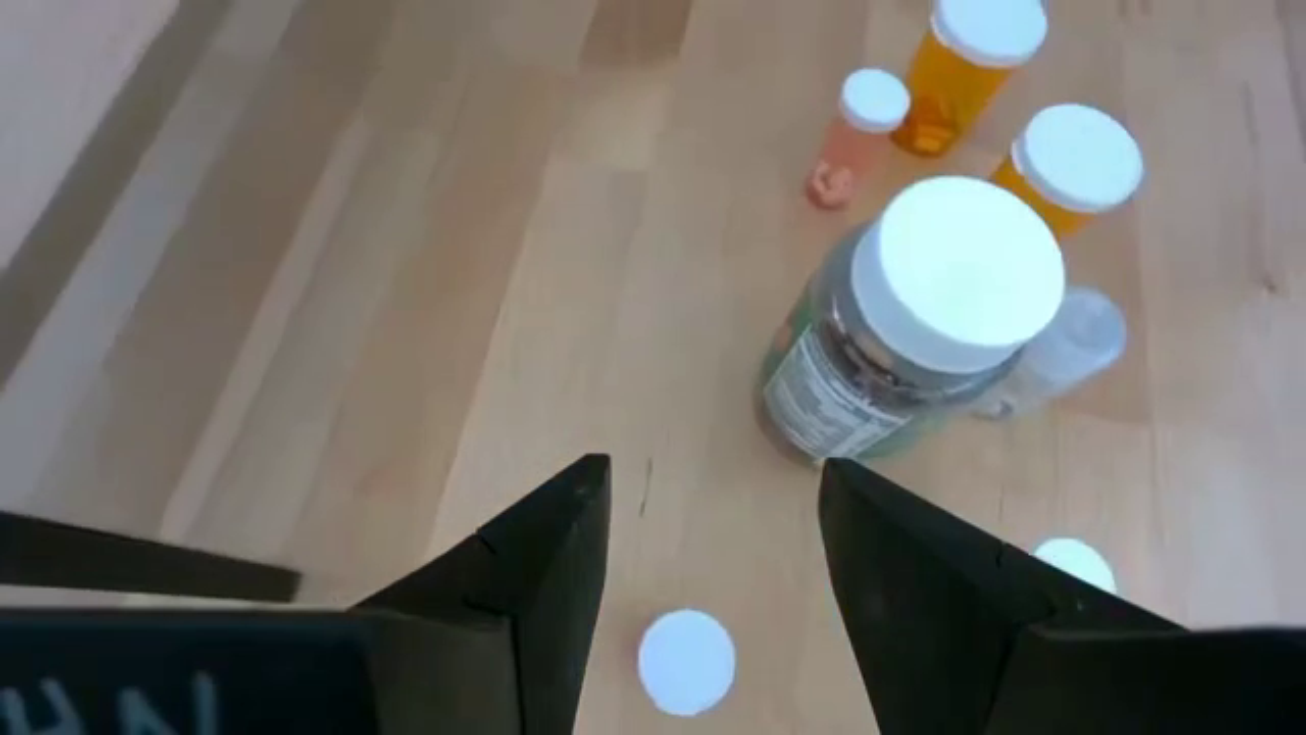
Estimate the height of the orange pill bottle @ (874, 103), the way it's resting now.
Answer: 6.1 centimetres
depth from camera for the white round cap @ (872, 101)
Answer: 24.9 centimetres
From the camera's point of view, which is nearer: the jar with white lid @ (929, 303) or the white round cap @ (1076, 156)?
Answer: the jar with white lid
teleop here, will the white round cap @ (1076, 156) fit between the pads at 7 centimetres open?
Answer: yes
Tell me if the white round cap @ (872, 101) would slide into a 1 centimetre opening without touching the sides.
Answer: no
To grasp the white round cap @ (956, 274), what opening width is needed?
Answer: 5.2 centimetres
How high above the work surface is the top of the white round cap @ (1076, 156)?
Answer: 6.5 centimetres
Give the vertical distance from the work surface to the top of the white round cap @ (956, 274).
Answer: 11.5 centimetres
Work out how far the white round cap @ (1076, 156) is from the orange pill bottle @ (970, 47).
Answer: 6.1 centimetres
